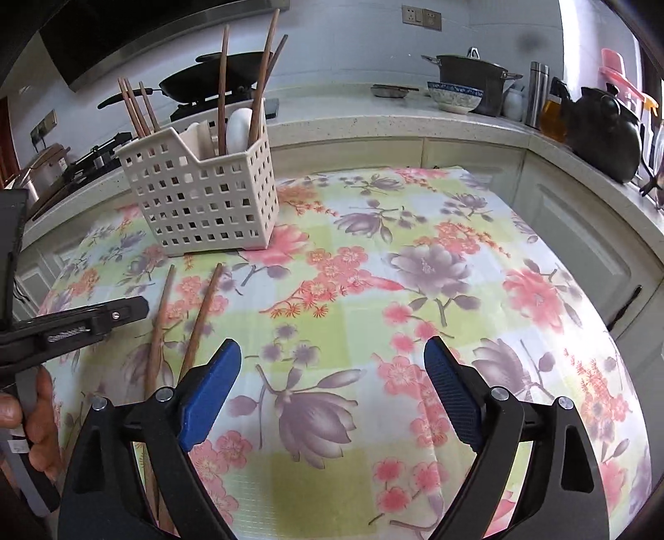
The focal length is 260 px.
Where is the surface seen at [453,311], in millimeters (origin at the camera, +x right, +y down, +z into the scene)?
(99, 31, 194)

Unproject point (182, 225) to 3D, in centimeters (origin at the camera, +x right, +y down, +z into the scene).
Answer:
(-16.5, -5.3, 24.1)

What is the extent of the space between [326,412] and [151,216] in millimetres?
263

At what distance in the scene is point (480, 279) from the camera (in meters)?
0.217

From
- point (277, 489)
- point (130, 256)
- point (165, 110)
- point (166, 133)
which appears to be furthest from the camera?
point (165, 110)

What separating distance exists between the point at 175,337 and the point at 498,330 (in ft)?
0.897

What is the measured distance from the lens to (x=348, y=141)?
0.386 m

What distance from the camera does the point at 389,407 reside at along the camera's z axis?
14.4 centimetres

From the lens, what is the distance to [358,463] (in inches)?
4.71

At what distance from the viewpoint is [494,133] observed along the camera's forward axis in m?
0.391

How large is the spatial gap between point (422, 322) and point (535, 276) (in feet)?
0.509

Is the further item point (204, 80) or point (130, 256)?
point (204, 80)

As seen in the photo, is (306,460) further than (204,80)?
No

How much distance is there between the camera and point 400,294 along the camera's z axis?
211 mm

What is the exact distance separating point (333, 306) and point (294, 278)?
49 millimetres

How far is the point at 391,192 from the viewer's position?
1.132 feet

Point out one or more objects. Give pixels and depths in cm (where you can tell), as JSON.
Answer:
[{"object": "pot", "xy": [469, 79], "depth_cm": 43.3}, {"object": "cream perforated utensil basket", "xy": [208, 195], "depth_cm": 21.4}, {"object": "bowl", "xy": [455, 96], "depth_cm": 39.3}, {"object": "floral cloth", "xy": [415, 270], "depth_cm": 23.0}, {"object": "dark kettle", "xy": [601, 129]}, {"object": "pale counter", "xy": [374, 121], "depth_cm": 35.9}]

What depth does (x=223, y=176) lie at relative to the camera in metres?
0.201
